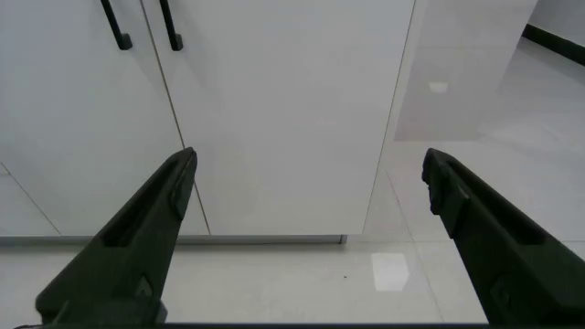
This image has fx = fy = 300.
Q1. Point (578,142) or point (359,144): which one is farther away from the camera?
A1. Point (578,142) is further.

Q2. At what distance from the camera does point (496,155) appear?
A2. Depth: 1118 millimeters.

Q3. How far is point (240,275) away from point (496,155)?
A3. Approximately 1029 millimeters.

